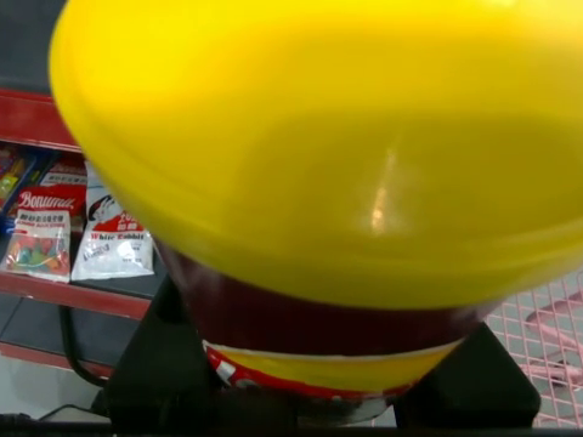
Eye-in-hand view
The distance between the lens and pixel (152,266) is 63.9 cm.
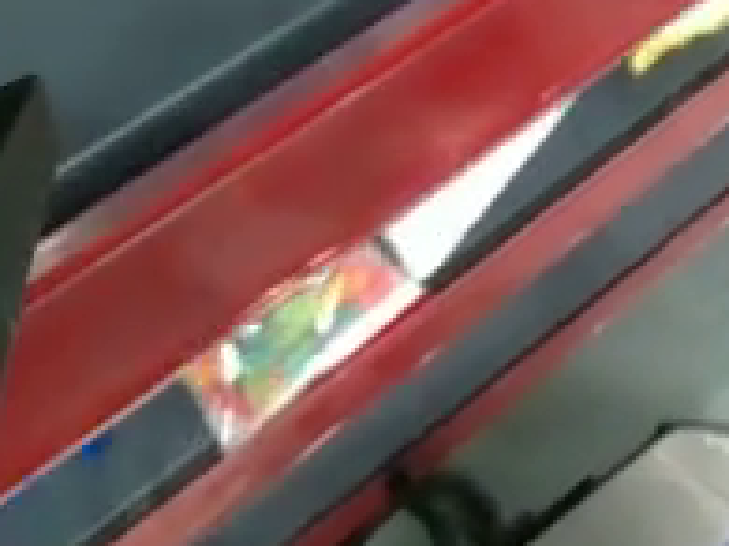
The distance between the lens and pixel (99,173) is 19.6 cm.
